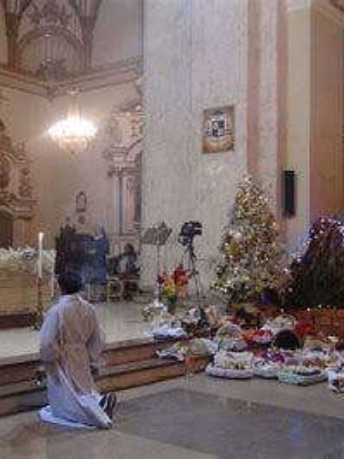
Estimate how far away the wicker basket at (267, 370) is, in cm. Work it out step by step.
Endpoints: (253, 368), (280, 369)
Real size ≈ 28.1 cm
Size in pixels = √((280 − 253)² + (369 − 368)²) = 27 px
Focal length ≈ 690 px
Depth = focal length × real size ÷ size in pixels = 690 × 28.1 ÷ 27 = 718.1 cm
